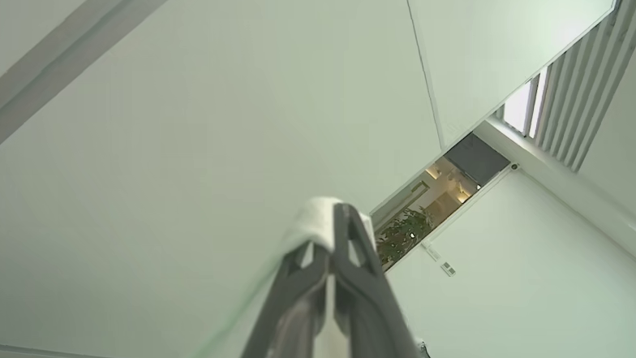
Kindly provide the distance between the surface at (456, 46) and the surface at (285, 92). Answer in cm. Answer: About 50.9 cm, straight-line.
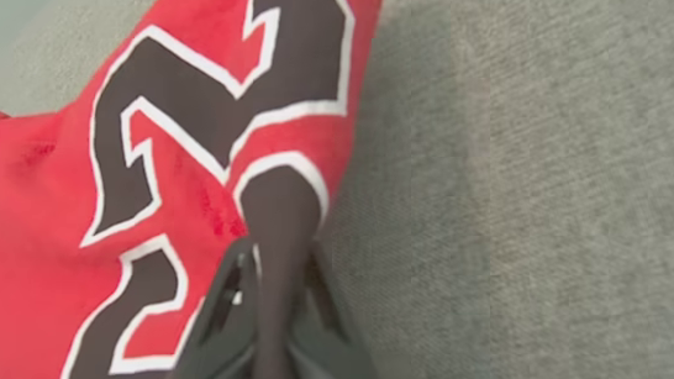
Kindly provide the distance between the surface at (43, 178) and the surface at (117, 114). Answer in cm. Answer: About 5.8 cm, straight-line.
